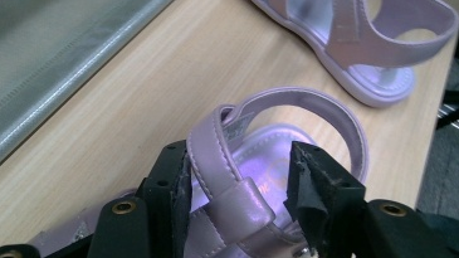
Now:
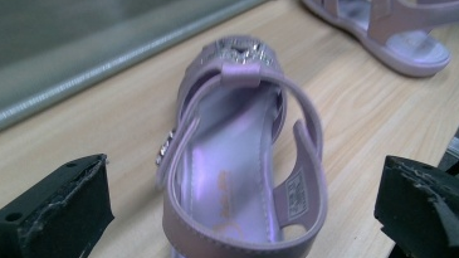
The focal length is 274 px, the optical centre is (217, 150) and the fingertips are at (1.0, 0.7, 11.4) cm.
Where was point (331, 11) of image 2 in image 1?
[279, 11]
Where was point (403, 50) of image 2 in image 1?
[367, 78]
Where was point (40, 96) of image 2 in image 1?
out of view
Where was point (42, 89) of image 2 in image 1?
out of view
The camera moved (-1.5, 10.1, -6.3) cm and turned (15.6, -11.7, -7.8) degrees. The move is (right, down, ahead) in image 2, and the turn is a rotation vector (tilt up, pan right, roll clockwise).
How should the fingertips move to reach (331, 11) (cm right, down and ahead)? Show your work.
In image 1: (279, 11)
Lens distortion: small
Without the rotation = (279, 11) rotated by (-15.6, 11.7, 7.8) degrees = (346, 102)
Parallax in y = 102 - 11 = 91 px
Pixels from centre = 102 - 150 = -48 px
Depth = (focal length · move down - pixels from centre · move ahead) / parallax = (274 · 10.1 - (-48) · (-6.3)) / 91 = (2767.4 - 302.4) / 91 = 2465 / 91 = 27.1 cm
Right of the camera = (x - centre x) · depth / focal length = (331 - 217) · 27.1 / 274 = 11.3 cm
Down from the camera = (y - centre y) · depth / focal length = (11 - 150) · 27.1 / 274 = -13.7 cm
Offset = (right, down, depth) - fingertips = (11.3, -13.7, 27.1) - (1.0, 0.7, 11.4) = (10.3, -14.4, 15.7) cm
Is that point where the fingertips would close? no
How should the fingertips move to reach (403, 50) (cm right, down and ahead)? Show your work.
In image 1: (367, 78)
Lens distortion: small
Without the rotation = (367, 78) rotated by (-15.6, 11.7, 7.8) degrees = (449, 177)
Parallax in y = 177 - 50 = 127 px
Pixels from centre = 177 - 150 = 27 px
Depth = (focal length · move down - pixels from centre · move ahead) / parallax = (274 · 10.1 - 27 · (-6.3)) / 127 = (2767.4 - (-170.1)) / 127 = 2937.5 / 127 = 23.1 cm
Right of the camera = (x - centre x) · depth / focal length = (403 - 217) · 23.1 / 274 = 15.7 cm
Down from the camera = (y - centre y) · depth / focal length = (50 - 150) · 23.1 / 274 = -8.4 cm
Offset = (right, down, depth) - fingertips = (15.7, -8.4, 23.1) - (1.0, 0.7, 11.4) = (14.7, -9.1, 11.7) cm
Is that point where the fingertips would close? no
